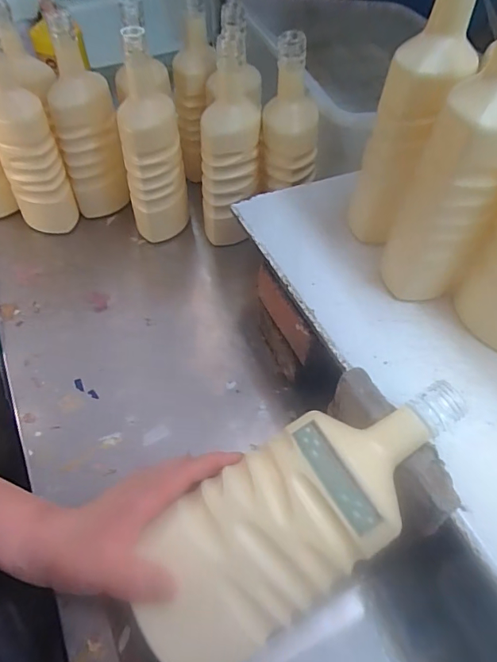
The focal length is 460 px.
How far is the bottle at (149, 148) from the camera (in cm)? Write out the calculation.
Endpoints: (130, 26), (167, 240)
Physical span ≈ 27.9 cm
Apparent span = √((167 - 130)² + (240 - 26)²) = 217 px
Distance = focal length × physical span / apparent span = 460 × 27.9 / 217 = 59.1 cm
